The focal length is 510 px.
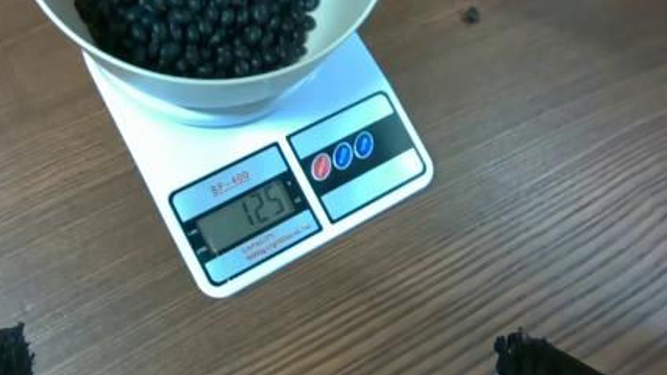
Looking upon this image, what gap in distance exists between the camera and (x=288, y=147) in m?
0.28

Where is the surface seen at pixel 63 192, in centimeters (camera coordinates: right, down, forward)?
(-15.2, 0.3, 27.0)

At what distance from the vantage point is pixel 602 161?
353 millimetres

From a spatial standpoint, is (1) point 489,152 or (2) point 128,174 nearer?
(2) point 128,174

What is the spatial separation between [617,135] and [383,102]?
0.17m

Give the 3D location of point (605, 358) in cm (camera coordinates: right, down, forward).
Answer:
(15.9, 10.1, 31.7)

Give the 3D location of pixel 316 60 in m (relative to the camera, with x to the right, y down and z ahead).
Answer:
(-0.008, -0.053, 0.213)

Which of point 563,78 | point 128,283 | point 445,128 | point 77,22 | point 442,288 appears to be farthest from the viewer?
point 563,78

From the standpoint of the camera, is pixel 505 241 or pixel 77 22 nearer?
pixel 77 22

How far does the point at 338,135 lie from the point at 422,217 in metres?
0.07

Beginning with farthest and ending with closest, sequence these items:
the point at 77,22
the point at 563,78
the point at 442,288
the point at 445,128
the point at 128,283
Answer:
1. the point at 563,78
2. the point at 445,128
3. the point at 442,288
4. the point at 128,283
5. the point at 77,22

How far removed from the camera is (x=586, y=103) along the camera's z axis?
1.189ft

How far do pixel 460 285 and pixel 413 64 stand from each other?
14.4 centimetres

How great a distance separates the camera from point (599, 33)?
382mm

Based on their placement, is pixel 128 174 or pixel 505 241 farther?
pixel 505 241

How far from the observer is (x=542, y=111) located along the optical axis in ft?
1.16

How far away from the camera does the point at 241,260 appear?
0.874 ft

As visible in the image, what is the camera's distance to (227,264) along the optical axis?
10.38 inches

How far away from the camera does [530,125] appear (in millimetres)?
348

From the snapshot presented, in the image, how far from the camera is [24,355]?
8.8 centimetres

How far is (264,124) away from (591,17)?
26.1 cm

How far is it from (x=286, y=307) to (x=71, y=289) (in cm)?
11.7

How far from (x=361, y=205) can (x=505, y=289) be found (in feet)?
0.34
